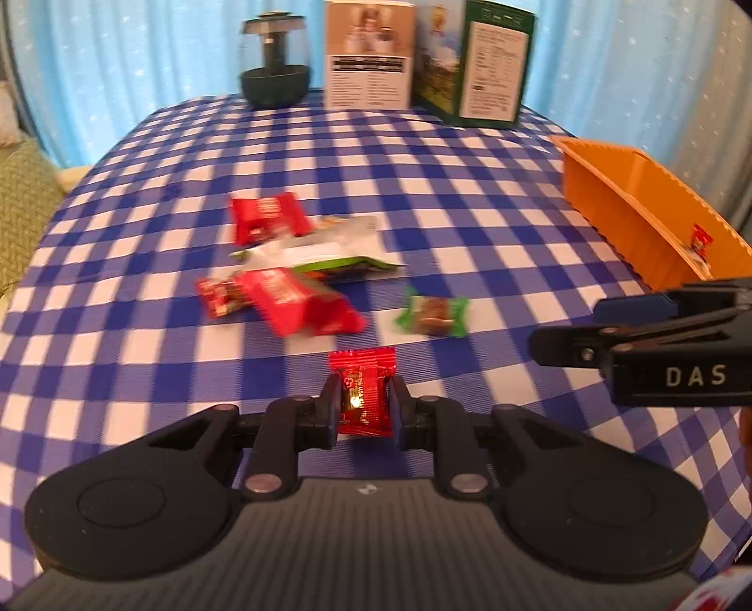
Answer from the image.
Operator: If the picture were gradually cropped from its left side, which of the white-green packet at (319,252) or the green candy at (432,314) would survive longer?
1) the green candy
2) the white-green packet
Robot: 1
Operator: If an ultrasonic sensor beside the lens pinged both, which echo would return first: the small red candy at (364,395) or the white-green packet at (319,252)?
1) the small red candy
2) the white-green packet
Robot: 1
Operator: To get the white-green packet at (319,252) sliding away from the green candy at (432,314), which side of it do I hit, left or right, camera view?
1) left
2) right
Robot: 2
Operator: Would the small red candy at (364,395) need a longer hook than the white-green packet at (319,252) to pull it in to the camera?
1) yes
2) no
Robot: 2
